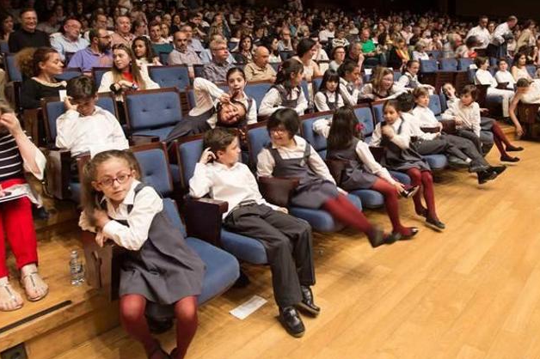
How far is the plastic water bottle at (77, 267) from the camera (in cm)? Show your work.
Endpoints: (74, 249), (78, 285)
Real size: about 10.8 cm
Size in pixels = sqrt((78 - 74)^2 + (285 - 249)^2) = 36 px
Focal length: about 460 px
Distance from the camera = focal length * real size / size in pixels = 460 * 10.8 / 36 = 138.0 cm
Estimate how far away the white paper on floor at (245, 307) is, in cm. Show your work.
Endpoints: (234, 317), (264, 298)
Real size: about 11.7 cm
Size in pixels = sqrt((264 - 234)^2 + (317 - 298)^2) = 36 px
Distance from the camera = focal length * real size / size in pixels = 460 * 11.7 / 36 = 149.5 cm
